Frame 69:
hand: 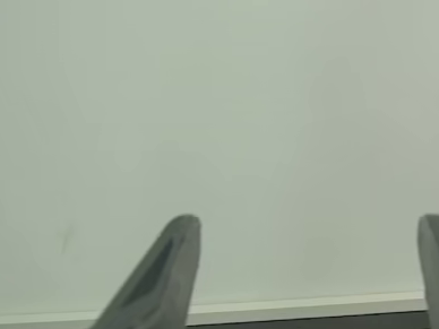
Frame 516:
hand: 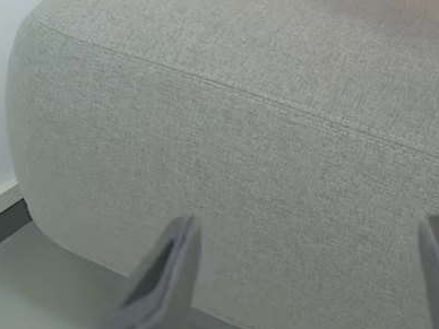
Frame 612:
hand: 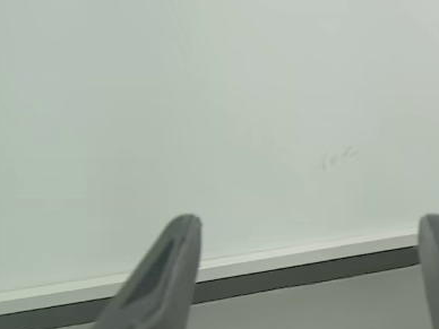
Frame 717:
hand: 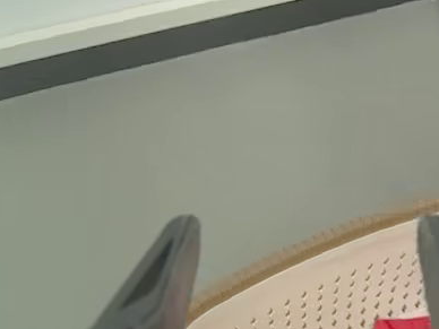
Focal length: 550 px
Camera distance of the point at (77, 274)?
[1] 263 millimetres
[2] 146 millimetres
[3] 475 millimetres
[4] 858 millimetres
[3]

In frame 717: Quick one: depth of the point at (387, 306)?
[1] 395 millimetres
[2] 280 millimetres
[1]

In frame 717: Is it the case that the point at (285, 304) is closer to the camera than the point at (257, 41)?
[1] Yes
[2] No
[1]

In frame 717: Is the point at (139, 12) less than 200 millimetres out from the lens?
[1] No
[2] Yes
[1]

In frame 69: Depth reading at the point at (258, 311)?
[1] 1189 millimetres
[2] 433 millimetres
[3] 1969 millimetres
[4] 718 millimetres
[4]

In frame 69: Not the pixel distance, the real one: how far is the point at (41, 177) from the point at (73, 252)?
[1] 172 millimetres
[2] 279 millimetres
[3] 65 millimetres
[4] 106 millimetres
[4]

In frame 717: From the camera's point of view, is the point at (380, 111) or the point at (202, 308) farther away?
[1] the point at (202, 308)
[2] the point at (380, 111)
[2]

